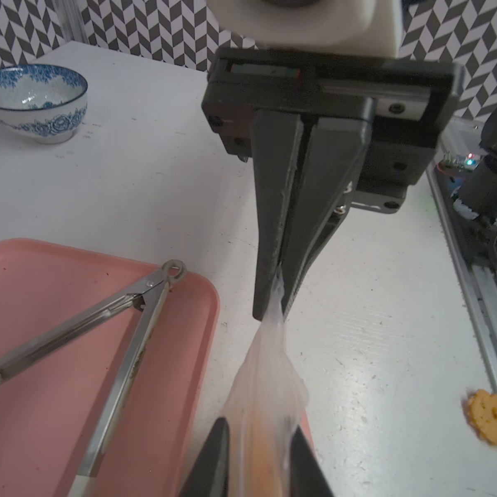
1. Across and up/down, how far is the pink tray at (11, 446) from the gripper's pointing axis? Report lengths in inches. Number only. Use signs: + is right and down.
[-6.2, 3.8]
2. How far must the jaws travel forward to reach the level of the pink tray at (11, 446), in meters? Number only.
0.054
